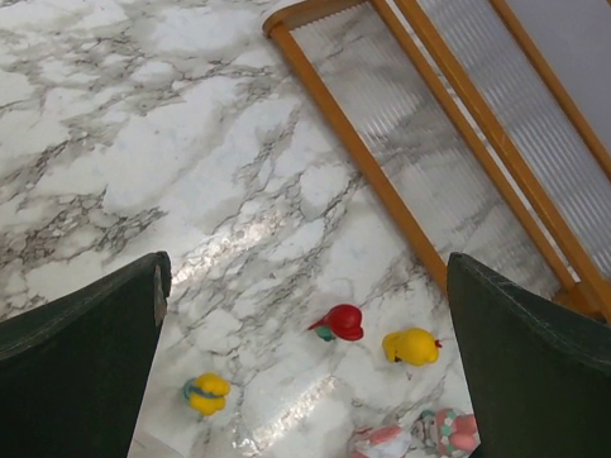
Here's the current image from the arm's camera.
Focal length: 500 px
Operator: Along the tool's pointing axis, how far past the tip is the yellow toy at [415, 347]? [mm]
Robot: Approx. 119mm.
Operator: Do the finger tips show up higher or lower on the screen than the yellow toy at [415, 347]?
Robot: The finger tips are higher in the 2D image.
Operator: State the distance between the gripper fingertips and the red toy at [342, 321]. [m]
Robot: approx 0.326m
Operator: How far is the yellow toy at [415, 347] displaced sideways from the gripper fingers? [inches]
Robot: For the yellow toy at [415, 347]: 3.7in to the right.
